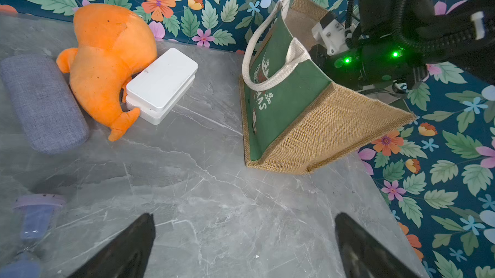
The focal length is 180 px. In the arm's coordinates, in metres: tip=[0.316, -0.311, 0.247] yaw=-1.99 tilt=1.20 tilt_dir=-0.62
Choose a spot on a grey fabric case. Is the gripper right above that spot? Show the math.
Grey fabric case: pixel (41, 99)
Going straight down, the gripper lands at: (171, 256)
Error right in the picture: about -0.213 m
Error up in the picture: about 0.152 m
Picture right, in the arm's axes = (cos(yaw), sin(yaw)) = (cos(-1.99), sin(-1.99)) = (-0.407, -0.913)
Picture up, in the arm's axes = (-sin(yaw), cos(yaw)) = (0.913, -0.407)
Move = error right * picture right + error up * picture up = -0.213 * (-0.407, -0.913) + 0.152 * (0.913, -0.407) = (0.225, 0.133) m
Goal = tip + move = (0.316, -0.311) + (0.225, 0.133) = (0.541, -0.178) m
Distance to move = sqrt(0.225^2 + 0.133^2) = 0.261 m
Lined up (within 0.02 m)? 0.261 >= 0.02, so no
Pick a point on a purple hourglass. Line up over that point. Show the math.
Purple hourglass: pixel (35, 215)
Going straight down, the gripper lands at: (171, 256)
Error right in the picture: about -0.156 m
Error up in the picture: about 0.029 m
Picture right, in the arm's axes = (cos(yaw), sin(yaw)) = (cos(-1.99), sin(-1.99)) = (-0.407, -0.913)
Picture up, in the arm's axes = (-sin(yaw), cos(yaw)) = (0.913, -0.407)
Move = error right * picture right + error up * picture up = -0.156 * (-0.407, -0.913) + 0.029 * (0.913, -0.407) = (0.090, 0.131) m
Goal = tip + move = (0.316, -0.311) + (0.090, 0.131) = (0.406, -0.180) m
Distance to move = sqrt(0.090^2 + 0.131^2) = 0.159 m
Lined up before the move (within 0.02 m)? 0.159 >= 0.02, so no
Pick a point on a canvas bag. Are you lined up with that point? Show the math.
Canvas bag: pixel (321, 129)
Going straight down, the gripper lands at: (171, 256)
Error right in the picture: about 0.165 m
Error up in the picture: about 0.150 m
Picture right, in the arm's axes = (cos(yaw), sin(yaw)) = (cos(-1.99), sin(-1.99)) = (-0.407, -0.913)
Picture up, in the arm's axes = (-sin(yaw), cos(yaw)) = (0.913, -0.407)
Move = error right * picture right + error up * picture up = 0.165 * (-0.407, -0.913) + 0.150 * (0.913, -0.407) = (0.070, -0.212) m
Goal = tip + move = (0.316, -0.311) + (0.070, -0.212) = (0.386, -0.523) m
Distance to move = sqrt(0.070^2 + (-0.212)^2) = 0.223 m
Lined up (within 0.02 m)? 0.223 >= 0.02, so no
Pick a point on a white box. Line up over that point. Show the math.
White box: pixel (160, 86)
Going straight down, the gripper lands at: (171, 256)
Error right in the picture: about -0.083 m
Error up in the picture: about 0.223 m
Picture right, in the arm's axes = (cos(yaw), sin(yaw)) = (cos(-1.99), sin(-1.99)) = (-0.407, -0.913)
Picture up, in the arm's axes = (-sin(yaw), cos(yaw)) = (0.913, -0.407)
Move = error right * picture right + error up * picture up = -0.083 * (-0.407, -0.913) + 0.223 * (0.913, -0.407) = (0.237, -0.015) m
Goal = tip + move = (0.316, -0.311) + (0.237, -0.015) = (0.553, -0.326) m
Distance to move = sqrt(0.237^2 + (-0.015)^2) = 0.237 m
Lined up before the move (within 0.02 m)? 0.237 >= 0.02, so no
